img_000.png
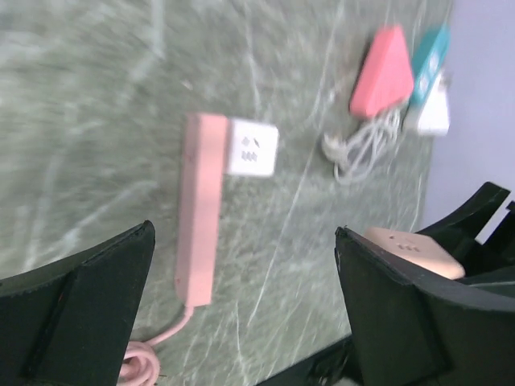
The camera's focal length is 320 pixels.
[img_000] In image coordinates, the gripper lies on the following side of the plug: left.
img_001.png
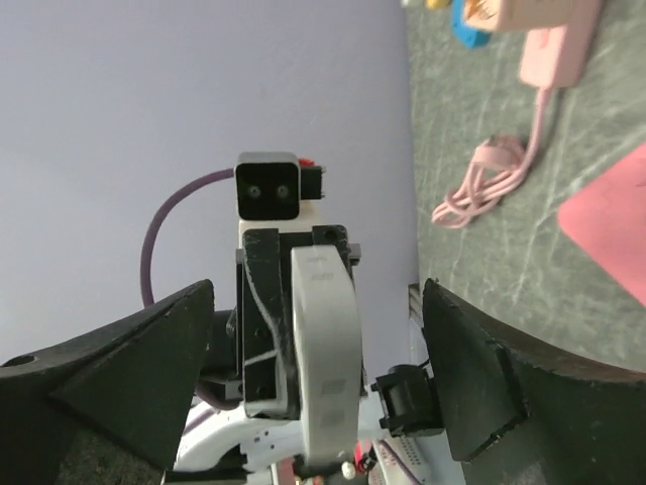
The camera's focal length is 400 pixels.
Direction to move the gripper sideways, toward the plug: right.
